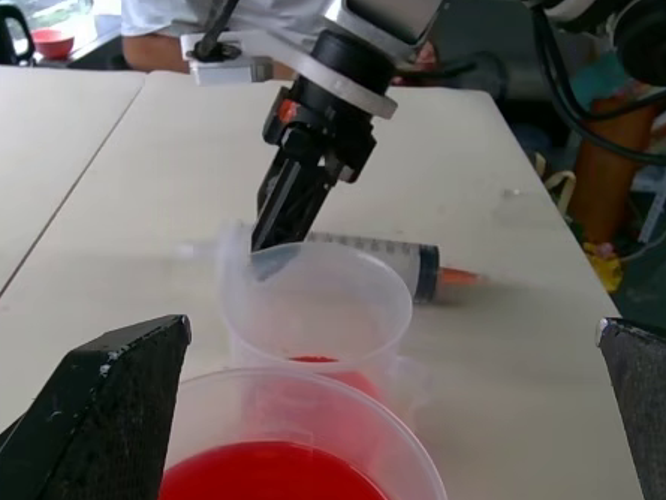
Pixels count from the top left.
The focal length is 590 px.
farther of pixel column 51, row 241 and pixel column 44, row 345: Pixel column 51, row 241.
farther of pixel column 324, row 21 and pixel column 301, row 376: Pixel column 324, row 21.
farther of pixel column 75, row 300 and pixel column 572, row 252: Pixel column 572, row 252.
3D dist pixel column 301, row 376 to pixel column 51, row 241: 291 millimeters.
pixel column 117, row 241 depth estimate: 402 millimeters.
